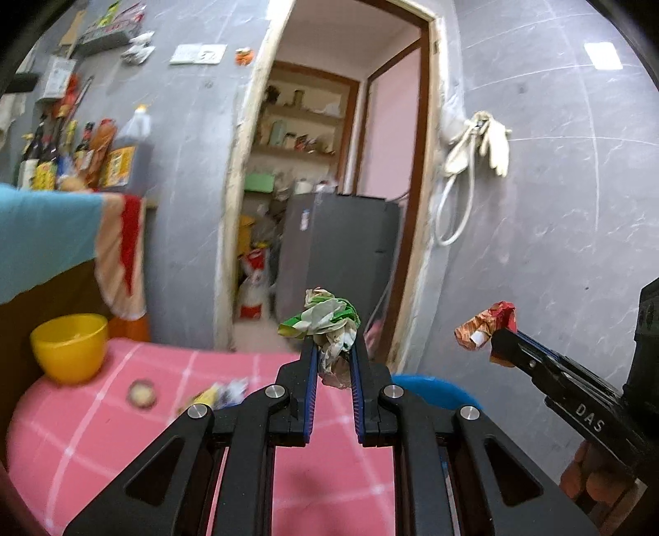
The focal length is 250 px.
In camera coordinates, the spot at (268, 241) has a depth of 6 ft.
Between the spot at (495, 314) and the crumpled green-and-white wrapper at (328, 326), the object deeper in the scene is the spot at (495, 314).
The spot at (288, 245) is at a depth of 5 ft.
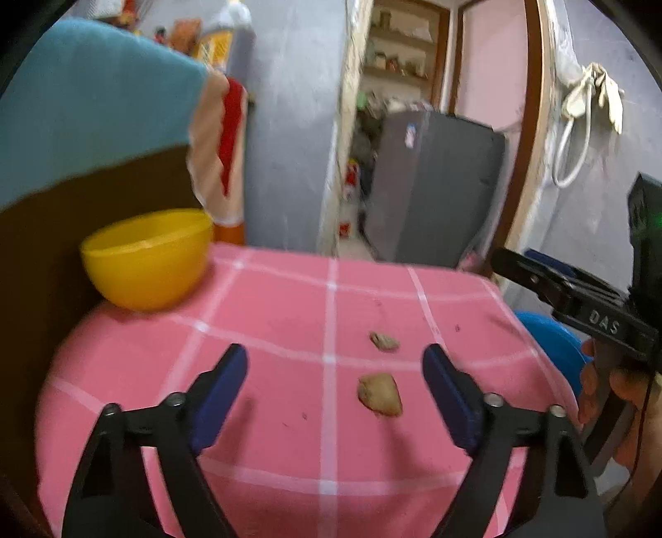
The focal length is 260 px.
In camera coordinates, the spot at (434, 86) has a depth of 5 ft.
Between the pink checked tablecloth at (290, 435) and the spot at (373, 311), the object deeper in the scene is the spot at (373, 311).
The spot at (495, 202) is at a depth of 3 ft.
